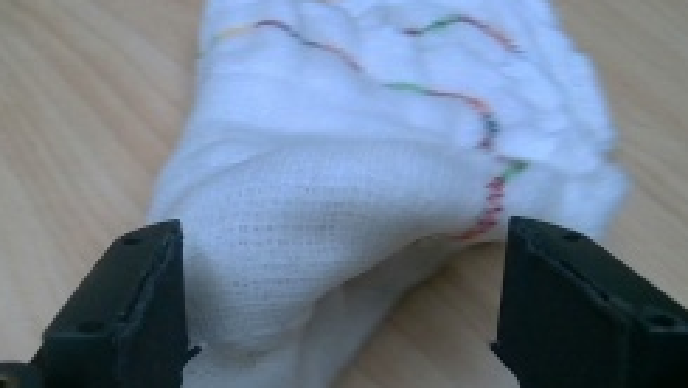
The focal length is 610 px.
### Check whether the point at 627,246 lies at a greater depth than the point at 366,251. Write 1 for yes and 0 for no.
1

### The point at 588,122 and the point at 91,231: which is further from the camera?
Looks like the point at 588,122.

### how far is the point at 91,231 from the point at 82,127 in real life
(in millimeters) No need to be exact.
Estimated: 40 mm.

